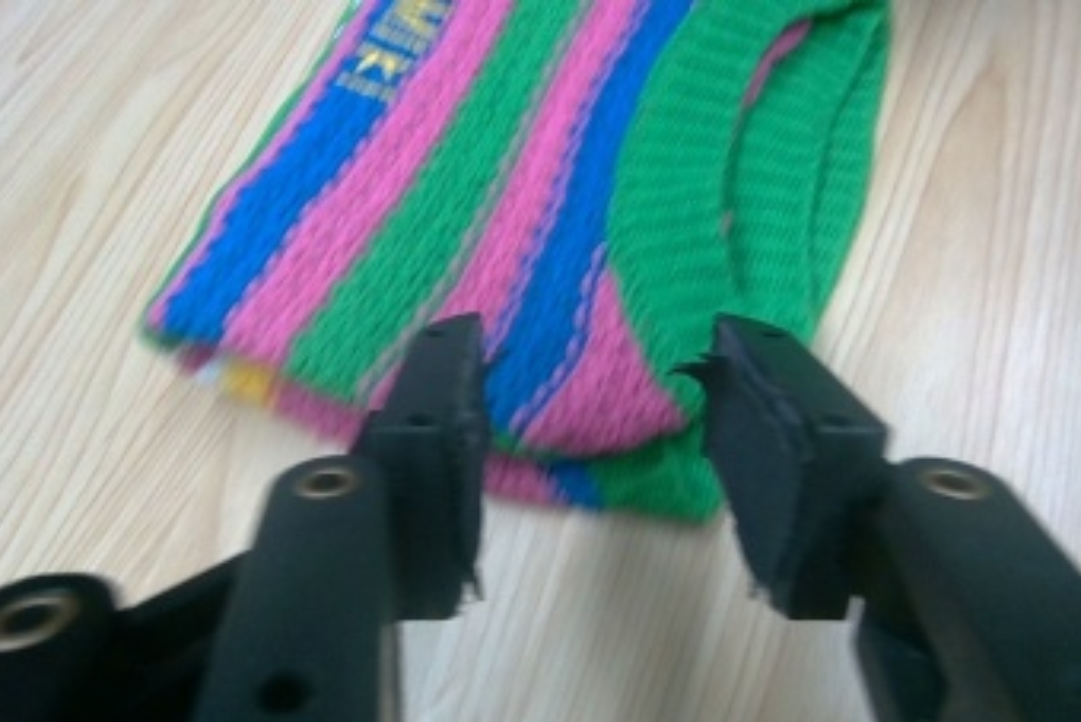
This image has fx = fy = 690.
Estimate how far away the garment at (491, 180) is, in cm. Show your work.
Physical size ≈ 13.6 cm
Edges: (282, 109), (830, 295)
Size in the image = sqrt((830 - 282)^2 + (295 - 109)^2) = 579 px
Distance from the camera = focal length * physical size / size in the image = 690 * 13.6 / 579 = 16.2 cm
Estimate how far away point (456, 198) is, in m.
0.153
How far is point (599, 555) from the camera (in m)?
0.128
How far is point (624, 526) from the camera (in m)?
0.129
